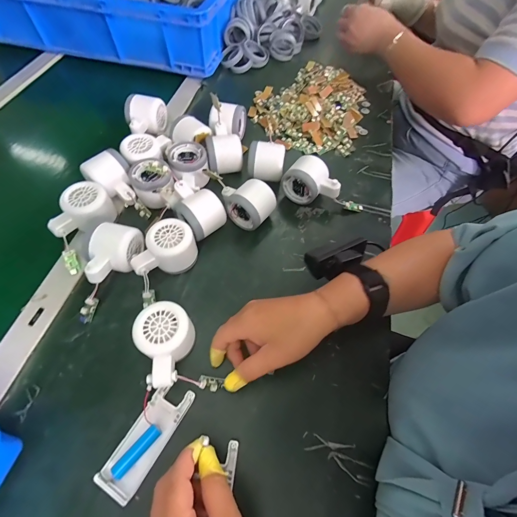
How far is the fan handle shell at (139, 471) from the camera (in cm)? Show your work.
Edge pixels: (190, 390), (112, 499)
Real size ≈ 13.5 cm
Apparent size = √((190 − 112)² + (499 − 390)²) = 134 px
Focal length ≈ 280 px
Depth = focal length × real size ÷ apparent size = 280 × 13.5 ÷ 134 = 28.2 cm
